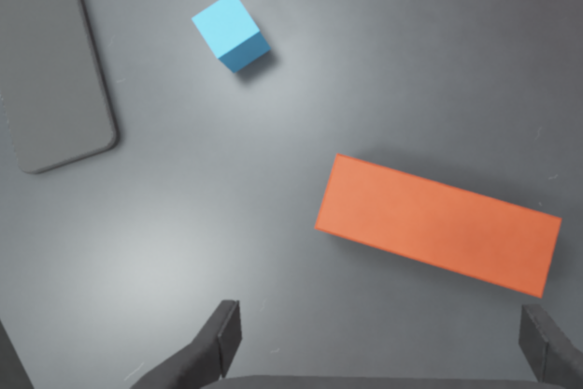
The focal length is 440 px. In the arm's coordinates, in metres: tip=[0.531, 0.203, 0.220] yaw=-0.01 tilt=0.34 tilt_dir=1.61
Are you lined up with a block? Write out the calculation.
Block: at (439, 224)
Where the gripper would land: (377, 265)
Offset right in the picture ≈ 0.037 m
Offset up in the picture ≈ 0.028 m
Picture right, in the arm's axes = (cos(yaw), sin(yaw)) = (cos(-0.01), sin(-0.01)) = (1.000, -0.010)
Picture up, in the arm's axes = (-sin(yaw), cos(yaw)) = (0.010, 1.000)
Move = offset right × picture right + offset up × picture up = 0.037 × (1.000, -0.010) + 0.028 × (0.010, 1.000) = (0.037, 0.028) m
New position = tip + move = (0.531, 0.203) + (0.037, 0.028) = (0.568, 0.231) m
Distance to move = √(0.037² + 0.028²) = 0.046 m
Lined up (within 0.02 m)? 0.046 ≥ 0.02, so no
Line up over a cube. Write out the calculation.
Cube: at (231, 33)
Where the gripper would land: (377, 265)
Offset right in the picture ≈ -0.095 m
Offset up in the picture ≈ 0.150 m
Picture right, in the arm's axes = (cos(yaw), sin(yaw)) = (cos(-0.01), sin(-0.01)) = (1.000, -0.010)
Picture up, in the arm's axes = (-sin(yaw), cos(yaw)) = (0.010, 1.000)
Move = offset right × picture right + offset up × picture up = -0.095 × (1.000, -0.010) + 0.150 × (0.010, 1.000) = (-0.093, 0.151) m
New position = tip + move = (0.531, 0.203) + (-0.093, 0.151) = (0.438, 0.354) m
Distance to move = √((-0.093)² + 0.151²) = 0.177 m
Lined up before the move (within 0.02 m)? 0.177 ≥ 0.02, so no
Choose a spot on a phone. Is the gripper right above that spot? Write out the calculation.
Phone: at (47, 64)
Where the gripper would land: (377, 265)
Offset right in the picture ≈ -0.236 m
Offset up in the picture ≈ 0.139 m
Picture right, in the arm's axes = (cos(yaw), sin(yaw)) = (cos(-0.01), sin(-0.01)) = (1.000, -0.010)
Picture up, in the arm's axes = (-sin(yaw), cos(yaw)) = (0.010, 1.000)
Move = offset right × picture right + offset up × picture up = -0.236 × (1.000, -0.010) + 0.139 × (0.010, 1.000) = (-0.235, 0.141) m
New position = tip + move = (0.531, 0.203) + (-0.235, 0.141) = (0.296, 0.344) m
Distance to move = √((-0.235)² + 0.141²) = 0.274 m
Lined up (within 0.02 m)? 0.274 ≥ 0.02, so no
